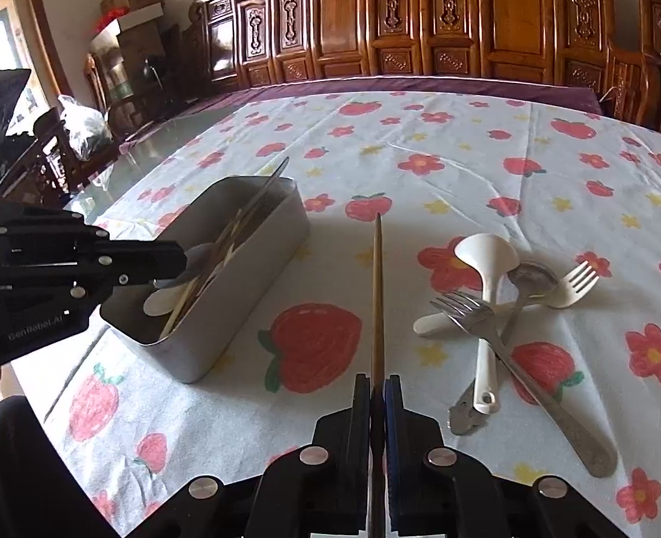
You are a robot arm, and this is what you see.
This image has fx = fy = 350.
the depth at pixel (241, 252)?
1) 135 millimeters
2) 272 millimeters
2
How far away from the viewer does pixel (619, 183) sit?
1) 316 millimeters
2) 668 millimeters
1
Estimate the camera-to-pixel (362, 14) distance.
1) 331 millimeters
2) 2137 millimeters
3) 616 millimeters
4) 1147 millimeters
4
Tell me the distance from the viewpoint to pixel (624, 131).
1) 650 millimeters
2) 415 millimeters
2
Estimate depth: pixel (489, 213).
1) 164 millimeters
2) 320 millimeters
2
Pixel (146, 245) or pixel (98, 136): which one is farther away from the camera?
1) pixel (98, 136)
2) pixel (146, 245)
1
